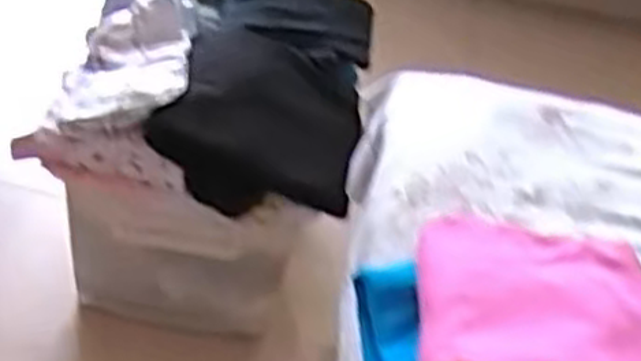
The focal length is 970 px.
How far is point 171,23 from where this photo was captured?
1225 millimetres

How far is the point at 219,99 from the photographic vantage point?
1.156m

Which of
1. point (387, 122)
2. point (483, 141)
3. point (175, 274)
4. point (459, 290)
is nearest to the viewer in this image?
point (459, 290)

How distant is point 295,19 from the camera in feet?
4.346

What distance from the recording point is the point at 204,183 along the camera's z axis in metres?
1.151

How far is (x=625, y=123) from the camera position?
105.9 cm

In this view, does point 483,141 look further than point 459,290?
Yes

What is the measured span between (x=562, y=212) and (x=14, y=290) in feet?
3.443

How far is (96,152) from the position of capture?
1.108m

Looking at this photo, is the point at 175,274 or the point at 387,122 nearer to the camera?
the point at 387,122

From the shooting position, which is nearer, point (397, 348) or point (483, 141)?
point (397, 348)

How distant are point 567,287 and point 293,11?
2.346ft

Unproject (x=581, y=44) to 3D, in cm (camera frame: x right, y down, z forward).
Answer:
(56.5, -29.9, 220.3)

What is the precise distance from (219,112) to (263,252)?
0.176 metres

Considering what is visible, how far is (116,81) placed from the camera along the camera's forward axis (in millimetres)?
1166

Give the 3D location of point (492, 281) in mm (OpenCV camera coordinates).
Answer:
(119, 70, 699)

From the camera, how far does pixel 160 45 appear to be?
3.923 feet

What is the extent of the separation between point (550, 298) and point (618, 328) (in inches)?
1.85

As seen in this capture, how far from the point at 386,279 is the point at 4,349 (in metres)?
1.087

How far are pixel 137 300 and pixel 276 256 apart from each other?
0.231 metres

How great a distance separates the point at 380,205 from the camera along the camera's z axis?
0.916 m

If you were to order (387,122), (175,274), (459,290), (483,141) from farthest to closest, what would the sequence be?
(175,274)
(387,122)
(483,141)
(459,290)

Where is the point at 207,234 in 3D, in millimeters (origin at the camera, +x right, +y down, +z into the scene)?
(-135, 64, 1146)
